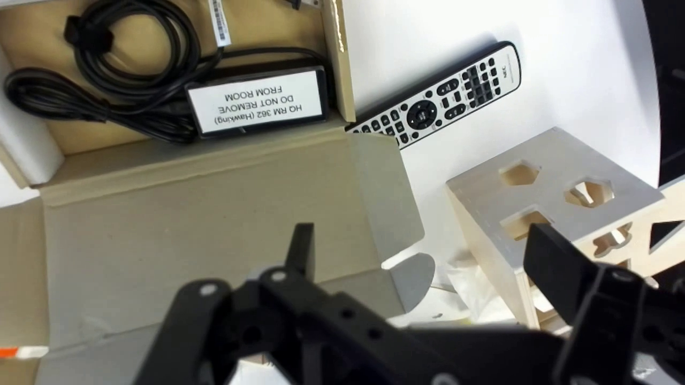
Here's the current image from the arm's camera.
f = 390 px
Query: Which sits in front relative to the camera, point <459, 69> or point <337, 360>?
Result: point <337, 360>
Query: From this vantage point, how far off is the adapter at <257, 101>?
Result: approx. 31.6 cm
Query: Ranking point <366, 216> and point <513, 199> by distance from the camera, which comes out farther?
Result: point <513, 199>
